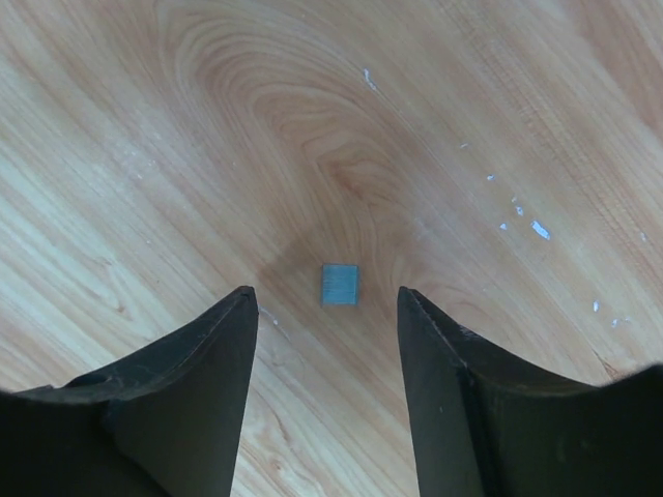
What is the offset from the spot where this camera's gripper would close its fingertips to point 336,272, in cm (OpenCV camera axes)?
(0.9, -0.9, 0.8)

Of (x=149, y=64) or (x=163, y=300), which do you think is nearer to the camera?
(x=149, y=64)

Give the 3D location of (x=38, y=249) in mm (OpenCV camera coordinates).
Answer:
(-102, 0, 153)

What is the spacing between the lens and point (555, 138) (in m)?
0.148

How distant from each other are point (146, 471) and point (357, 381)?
0.379 feet

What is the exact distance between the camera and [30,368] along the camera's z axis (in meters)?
0.165

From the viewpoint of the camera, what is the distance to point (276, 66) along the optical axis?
0.139 metres

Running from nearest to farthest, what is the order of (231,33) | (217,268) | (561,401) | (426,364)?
(561,401), (426,364), (231,33), (217,268)

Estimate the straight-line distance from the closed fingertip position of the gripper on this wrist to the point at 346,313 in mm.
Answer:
20

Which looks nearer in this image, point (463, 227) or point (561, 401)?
point (561, 401)

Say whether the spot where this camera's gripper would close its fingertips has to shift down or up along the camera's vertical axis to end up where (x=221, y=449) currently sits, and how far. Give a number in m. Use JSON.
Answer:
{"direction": "down", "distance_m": 0.029}

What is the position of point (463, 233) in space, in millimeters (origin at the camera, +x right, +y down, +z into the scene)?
(46, -5, 156)

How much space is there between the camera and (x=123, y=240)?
6.03 inches

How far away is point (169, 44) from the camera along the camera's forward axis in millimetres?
136

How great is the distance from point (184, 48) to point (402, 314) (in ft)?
0.346

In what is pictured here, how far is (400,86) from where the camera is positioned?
14.2cm

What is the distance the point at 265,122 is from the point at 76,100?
0.061m

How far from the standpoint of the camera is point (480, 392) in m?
0.065

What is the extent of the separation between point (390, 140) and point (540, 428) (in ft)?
0.370

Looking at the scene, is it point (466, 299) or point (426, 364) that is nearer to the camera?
point (426, 364)

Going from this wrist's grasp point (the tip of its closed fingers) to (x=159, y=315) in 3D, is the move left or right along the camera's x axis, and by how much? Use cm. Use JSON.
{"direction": "left", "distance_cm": 5.5}

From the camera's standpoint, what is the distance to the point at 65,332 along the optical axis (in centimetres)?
16.2

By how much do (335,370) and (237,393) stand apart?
60 mm

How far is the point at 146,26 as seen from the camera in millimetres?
135

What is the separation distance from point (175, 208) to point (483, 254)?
109 millimetres

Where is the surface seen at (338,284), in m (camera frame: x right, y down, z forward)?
(0.002, 0.013, 0.158)

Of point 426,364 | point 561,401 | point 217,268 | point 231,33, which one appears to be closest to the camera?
point 561,401
